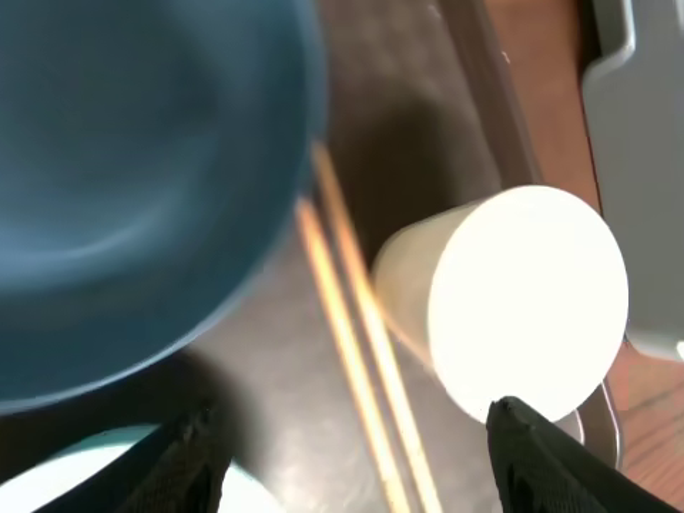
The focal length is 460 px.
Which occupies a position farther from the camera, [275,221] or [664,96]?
[664,96]

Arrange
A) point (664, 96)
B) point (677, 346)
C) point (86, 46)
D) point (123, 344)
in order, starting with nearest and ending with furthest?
point (123, 344)
point (86, 46)
point (664, 96)
point (677, 346)

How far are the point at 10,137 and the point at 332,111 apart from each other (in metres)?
0.13

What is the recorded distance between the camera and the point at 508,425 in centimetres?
8.1

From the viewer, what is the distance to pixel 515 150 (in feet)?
0.76

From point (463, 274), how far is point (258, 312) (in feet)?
0.33

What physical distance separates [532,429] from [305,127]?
118 millimetres

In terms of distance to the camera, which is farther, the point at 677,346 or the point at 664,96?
the point at 677,346

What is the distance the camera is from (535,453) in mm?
69

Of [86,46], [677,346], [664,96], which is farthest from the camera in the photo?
[677,346]

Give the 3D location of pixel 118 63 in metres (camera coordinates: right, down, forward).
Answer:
(-0.088, -0.077, 0.186)

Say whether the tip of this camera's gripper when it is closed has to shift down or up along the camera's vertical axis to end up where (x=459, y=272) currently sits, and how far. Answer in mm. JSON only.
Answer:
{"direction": "up", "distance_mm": 29}

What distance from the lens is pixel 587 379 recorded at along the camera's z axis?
14.9cm

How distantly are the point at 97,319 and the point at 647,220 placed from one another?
0.831 feet

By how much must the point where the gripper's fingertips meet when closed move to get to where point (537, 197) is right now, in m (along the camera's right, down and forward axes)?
(0.058, -0.052, 0.045)

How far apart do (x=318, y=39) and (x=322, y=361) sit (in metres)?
0.14

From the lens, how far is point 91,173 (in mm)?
185

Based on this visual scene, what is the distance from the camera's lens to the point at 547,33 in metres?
0.24

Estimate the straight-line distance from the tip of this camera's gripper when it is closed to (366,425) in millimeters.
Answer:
134

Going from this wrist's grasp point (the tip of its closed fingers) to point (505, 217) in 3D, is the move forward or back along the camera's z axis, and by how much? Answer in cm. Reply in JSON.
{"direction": "forward", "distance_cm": 4.2}

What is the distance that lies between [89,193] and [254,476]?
13.9cm

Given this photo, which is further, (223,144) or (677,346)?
(677,346)

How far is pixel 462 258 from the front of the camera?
0.14m

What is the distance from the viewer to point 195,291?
16.2cm

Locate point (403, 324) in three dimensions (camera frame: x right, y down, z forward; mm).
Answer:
(23, 25, 173)

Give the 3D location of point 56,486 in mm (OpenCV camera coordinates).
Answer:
(-91, 74, 150)

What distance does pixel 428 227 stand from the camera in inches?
6.83
